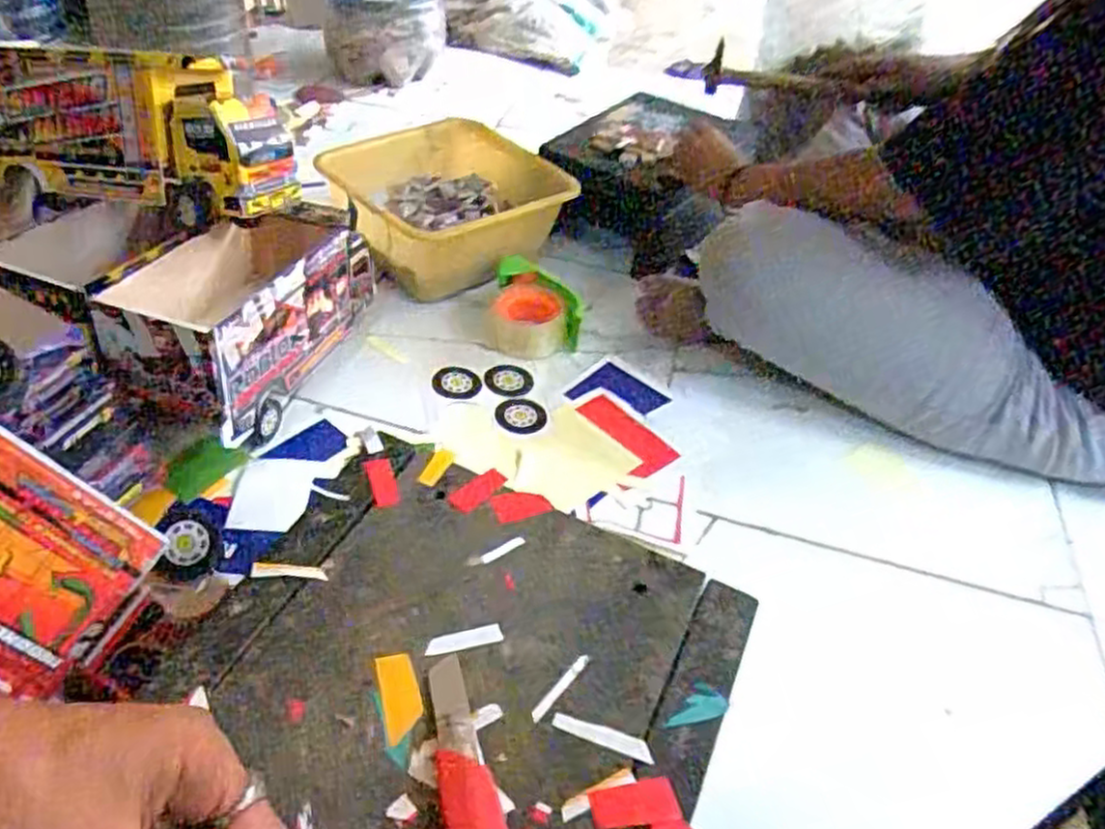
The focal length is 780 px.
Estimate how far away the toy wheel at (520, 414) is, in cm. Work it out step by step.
Opposite edges: (493, 416), (548, 416)
Actual span ≈ 6.2 cm
Span in pixels = 548 - 493 = 55 px
Distance from the camera = focal length × actual span / span in pixels = 780 × 6.2 / 55 = 87.9 cm
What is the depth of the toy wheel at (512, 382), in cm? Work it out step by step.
Opposite edges: (483, 381), (533, 379)
Actual span ≈ 6.0 cm
Span in pixels = √((533 - 483)² + (381 - 379)²) = 50 px
Distance from the camera = focal length × actual span / span in pixels = 780 × 6.0 / 50 = 93.6 cm
